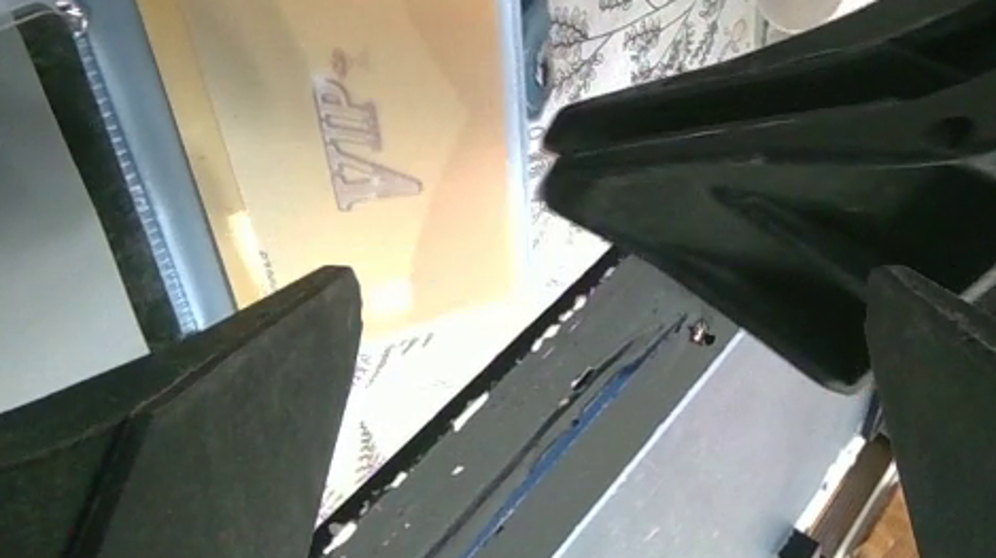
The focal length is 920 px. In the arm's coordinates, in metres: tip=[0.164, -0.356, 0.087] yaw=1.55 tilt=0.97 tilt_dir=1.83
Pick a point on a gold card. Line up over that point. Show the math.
Gold card: pixel (334, 58)
Going straight down, the gripper lands at: (420, 173)
Error right in the image ~ -0.009 m
Error up in the image ~ 0.027 m
Image right, in the arm's axes = (cos(yaw), sin(yaw)) = (cos(1.55), sin(1.55)) = (0.021, 1.000)
Image up, in the arm's axes = (-sin(yaw), cos(yaw)) = (-1.000, 0.021)
Move = error right * image right + error up * image up = -0.009 * (0.021, 1.000) + 0.027 * (-1.000, 0.021) = (-0.027, -0.008) m
Goal = tip + move = (0.164, -0.356) + (-0.027, -0.008) = (0.137, -0.364) m
Distance to move = sqrt((-0.027)**2 + (-0.008)**2) = 0.028 m
Already lined up (within 0.02 m)? 0.028 >= 0.02, so no
